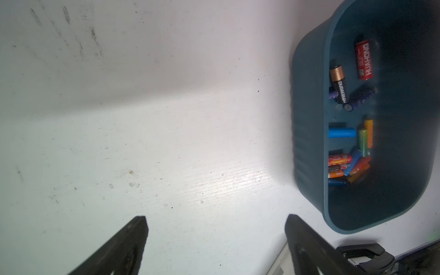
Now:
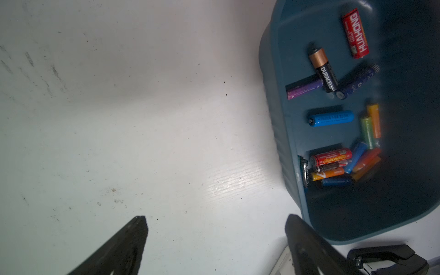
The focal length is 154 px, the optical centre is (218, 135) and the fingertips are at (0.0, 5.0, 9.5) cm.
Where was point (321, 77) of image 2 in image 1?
[337, 89]
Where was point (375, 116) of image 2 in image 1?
[369, 130]
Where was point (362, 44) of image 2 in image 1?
[368, 69]
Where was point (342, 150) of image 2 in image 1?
[344, 155]
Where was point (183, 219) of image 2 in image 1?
[198, 210]
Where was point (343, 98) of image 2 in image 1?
[350, 111]
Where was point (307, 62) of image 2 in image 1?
[328, 75]
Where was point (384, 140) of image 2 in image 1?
[374, 150]
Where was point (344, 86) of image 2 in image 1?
[352, 100]
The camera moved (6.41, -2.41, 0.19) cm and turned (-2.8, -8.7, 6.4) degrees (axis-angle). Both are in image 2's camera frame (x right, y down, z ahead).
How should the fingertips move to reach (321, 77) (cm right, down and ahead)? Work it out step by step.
In image 1: (337, 89)
Lens distortion: small
With the camera's turn undone = (337, 89) rotated by (2.8, 8.7, -6.4) degrees = (375, 57)
Shift in x = 375 - 321 = 54 px
Pixels from centre = 375 - 218 = 157 px
Depth = (focal length · move right - pixels from centre · move ahead) / shift = (154 · 6.41 - 157 · 0.19) / 54 = (987.14 - 29.83) / 54 = 957.31 / 54 = 17.7 cm
Right of the camera ≈ 11.9 cm
Down from the camera ≈ -6.3 cm
From the fingertips = (right, down, depth) - fingertips = (11.9, -6.3, 17.7) - (0.0, 5.0, 9.5) = (11.9, -11.3, 8.2) cm
If I closed now, would that point be between the fingertips? no
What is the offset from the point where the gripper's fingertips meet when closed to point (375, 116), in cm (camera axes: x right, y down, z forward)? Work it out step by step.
In image 1: (369, 130)
Lens distortion: small
With the camera's turn undone = (369, 130) rotated by (2.8, 8.7, -6.4) degrees = (422, 99)
Shift in x = 422 - 375 = 47 px
Pixels from centre = 422 - 218 = 204 px
Depth = (focal length · move right - pixels from centre · move ahead) / shift = (154 · 6.41 - 204 · 0.19) / 47 = (987.14 - 38.76) / 47 = 948.38 / 47 = 20.2 cm
Right of the camera ≈ 20.7 cm
Down from the camera ≈ -2.3 cm
From the fingertips = (right, down, depth) - fingertips = (20.7, -2.3, 20.2) - (0.0, 5.0, 9.5) = (20.7, -7.3, 10.7) cm
If I closed now, would that point be between the fingertips? no
